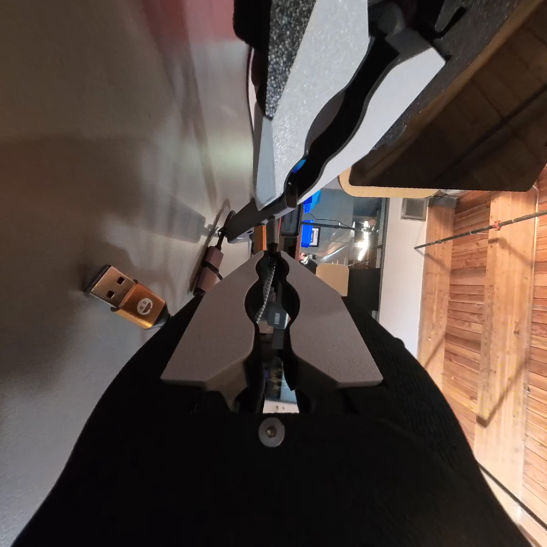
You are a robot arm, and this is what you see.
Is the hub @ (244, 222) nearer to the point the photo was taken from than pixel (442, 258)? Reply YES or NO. YES
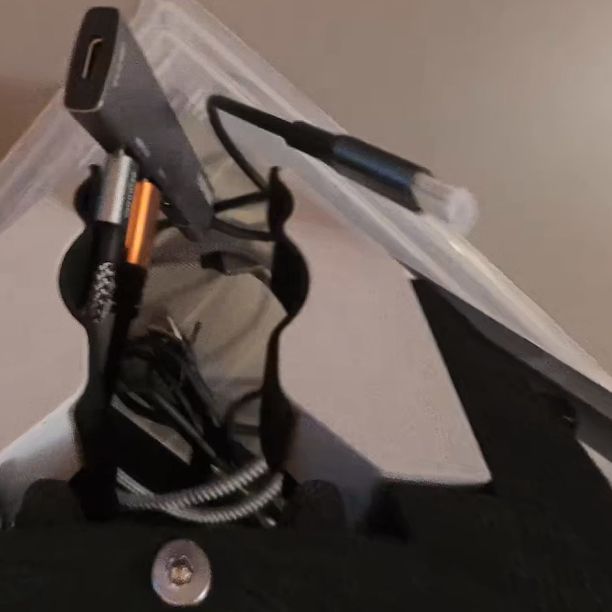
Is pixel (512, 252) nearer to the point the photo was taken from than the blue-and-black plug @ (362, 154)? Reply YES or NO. NO
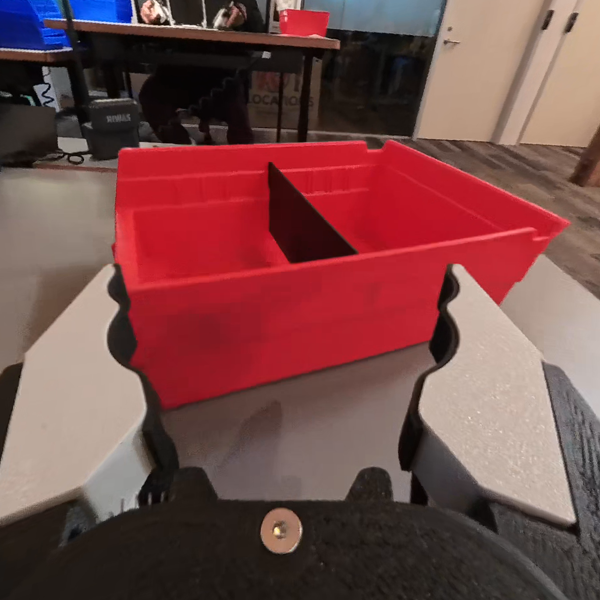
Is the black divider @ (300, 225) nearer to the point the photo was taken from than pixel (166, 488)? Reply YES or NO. NO
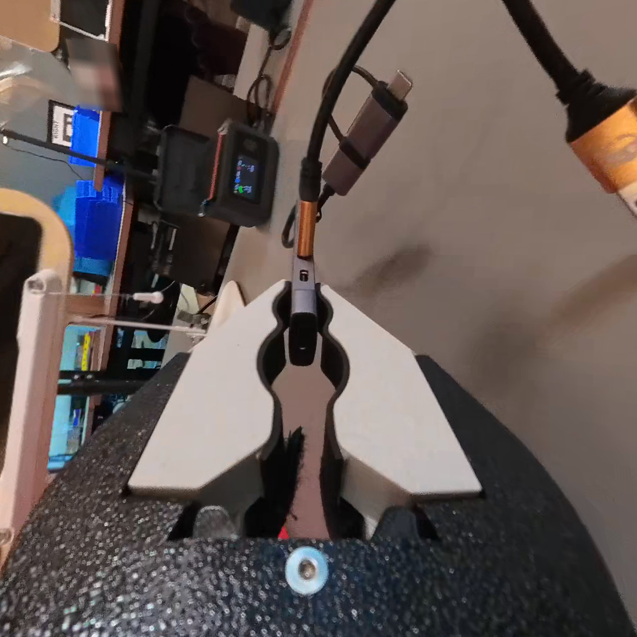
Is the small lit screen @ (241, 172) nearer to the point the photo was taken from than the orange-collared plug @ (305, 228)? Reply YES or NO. NO
